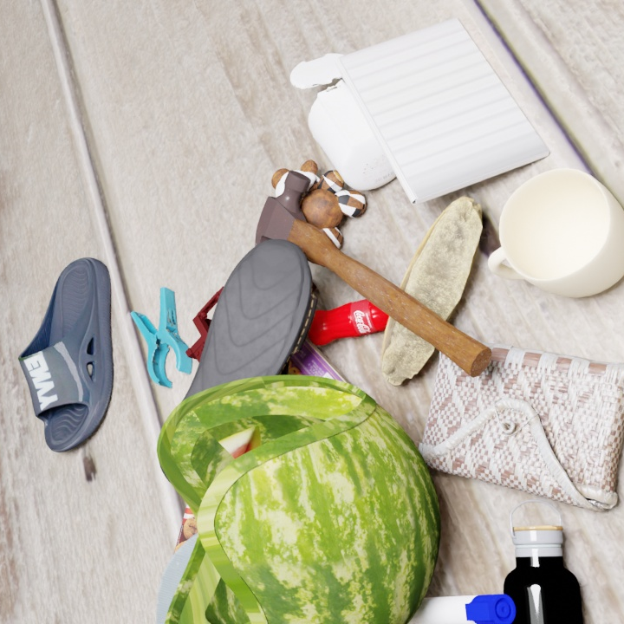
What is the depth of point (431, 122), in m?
0.80
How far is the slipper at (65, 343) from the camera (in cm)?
103.8
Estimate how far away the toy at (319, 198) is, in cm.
88.4
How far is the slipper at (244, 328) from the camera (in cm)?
79.0
